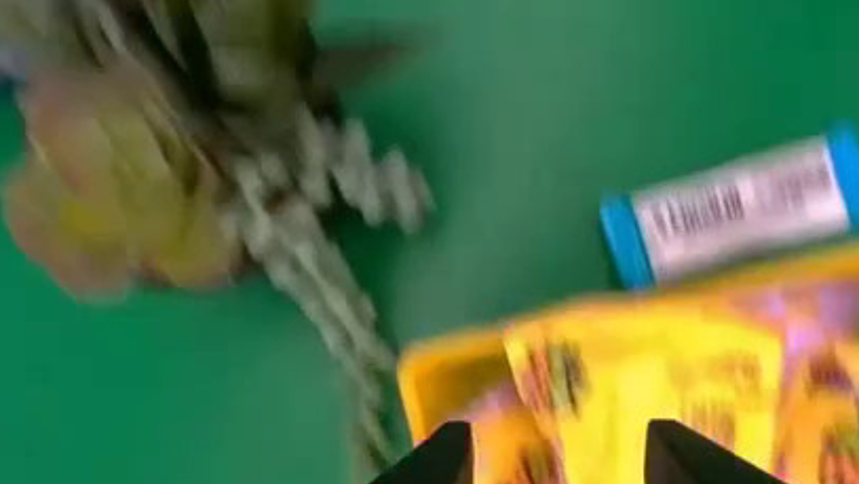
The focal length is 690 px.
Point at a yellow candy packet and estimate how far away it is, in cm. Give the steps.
Position in the image: (625, 364)
Edges: (553, 437), (780, 372)
Apparent size = sqrt((780 - 553)**2 + (437 - 372)**2) = 236 px
Actual size ~ 6.8 cm
Distance = focal length * actual size / apparent size = 690 * 6.8 / 236 = 19.9 cm
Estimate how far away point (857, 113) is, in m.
0.248
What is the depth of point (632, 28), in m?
0.254
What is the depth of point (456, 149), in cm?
26.4
